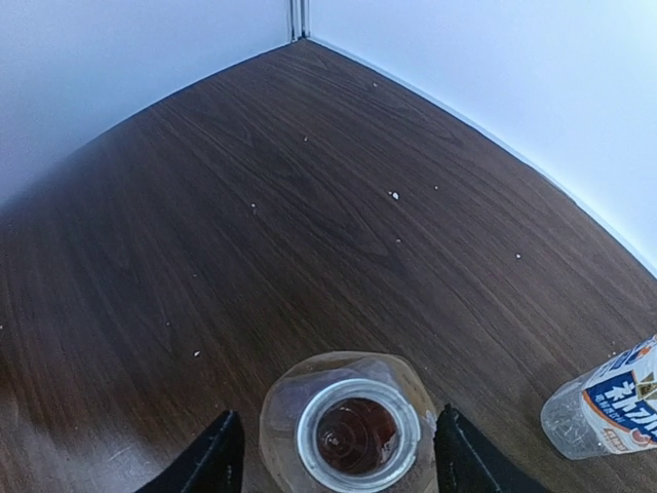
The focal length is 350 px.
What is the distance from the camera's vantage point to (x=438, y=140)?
0.397 m

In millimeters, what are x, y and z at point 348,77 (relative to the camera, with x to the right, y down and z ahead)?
(21, -245, 471)

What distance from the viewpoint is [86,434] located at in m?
0.204

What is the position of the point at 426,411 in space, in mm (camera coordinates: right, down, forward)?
(68, 122, 230)

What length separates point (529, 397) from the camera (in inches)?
9.22

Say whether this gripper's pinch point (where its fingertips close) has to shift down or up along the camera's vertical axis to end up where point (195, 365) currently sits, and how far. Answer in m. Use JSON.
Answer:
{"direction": "down", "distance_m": 0.040}

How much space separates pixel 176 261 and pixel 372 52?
1.441 feet

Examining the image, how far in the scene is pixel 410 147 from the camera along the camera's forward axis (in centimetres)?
38.8

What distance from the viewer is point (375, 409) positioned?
79mm

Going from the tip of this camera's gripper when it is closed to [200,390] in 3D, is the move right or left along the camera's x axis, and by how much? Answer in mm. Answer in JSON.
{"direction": "left", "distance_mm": 103}

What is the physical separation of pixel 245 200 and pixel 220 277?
0.286 feet

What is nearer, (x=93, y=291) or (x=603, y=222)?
(x=93, y=291)

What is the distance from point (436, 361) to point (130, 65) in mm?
550

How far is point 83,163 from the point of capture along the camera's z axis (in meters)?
0.372

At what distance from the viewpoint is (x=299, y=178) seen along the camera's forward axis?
1.166 ft

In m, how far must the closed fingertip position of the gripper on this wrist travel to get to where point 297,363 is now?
0.166

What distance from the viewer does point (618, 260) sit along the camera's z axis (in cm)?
30.9

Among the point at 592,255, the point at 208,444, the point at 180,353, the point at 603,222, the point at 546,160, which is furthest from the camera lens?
the point at 546,160

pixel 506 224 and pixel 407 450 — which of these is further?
pixel 506 224

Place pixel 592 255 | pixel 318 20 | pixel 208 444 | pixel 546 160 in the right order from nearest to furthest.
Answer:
pixel 208 444 < pixel 592 255 < pixel 546 160 < pixel 318 20

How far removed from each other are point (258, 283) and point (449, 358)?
16.8 centimetres

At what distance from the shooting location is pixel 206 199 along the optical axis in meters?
0.337

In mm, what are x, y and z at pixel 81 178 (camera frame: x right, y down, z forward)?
(-321, -85, 358)

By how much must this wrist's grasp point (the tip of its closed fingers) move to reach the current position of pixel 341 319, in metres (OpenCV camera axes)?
(0.004, 0.005, 0.181)

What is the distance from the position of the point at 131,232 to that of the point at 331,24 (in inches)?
18.75

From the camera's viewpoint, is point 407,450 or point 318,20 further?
point 318,20

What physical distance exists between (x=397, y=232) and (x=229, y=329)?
0.565 feet
